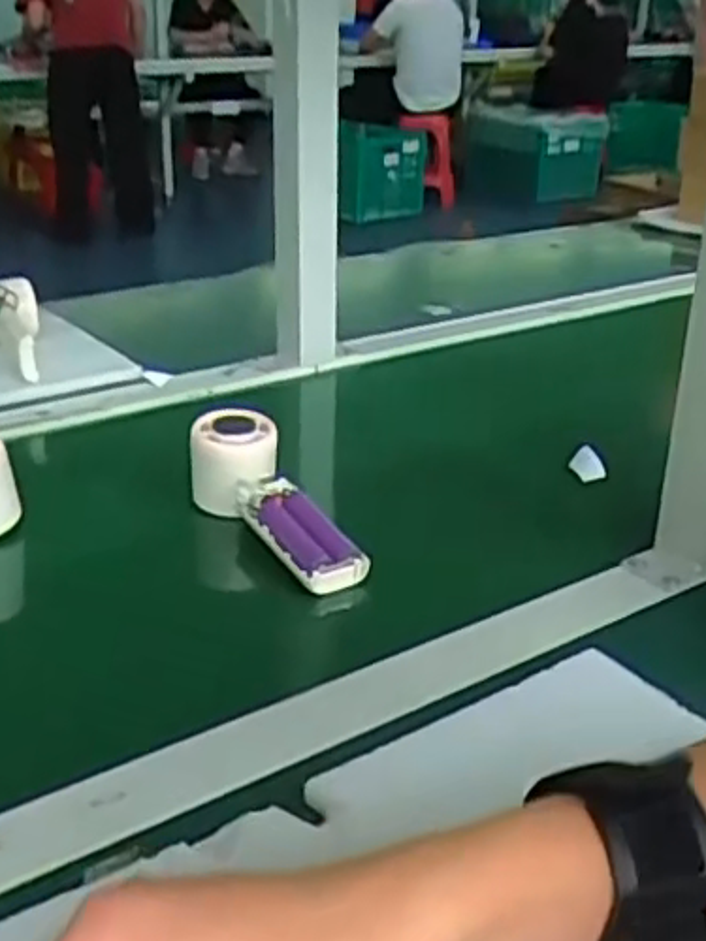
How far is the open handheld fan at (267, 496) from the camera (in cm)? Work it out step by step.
Edge pixels: (202, 414), (328, 595)
True size ≈ 14.1 cm
Size in the image = √((328 - 202)² + (595 - 414)²) = 221 px
Focal length ≈ 1060 px
Distance = focal length × true size / size in the image = 1060 × 14.1 / 221 = 67.6 cm
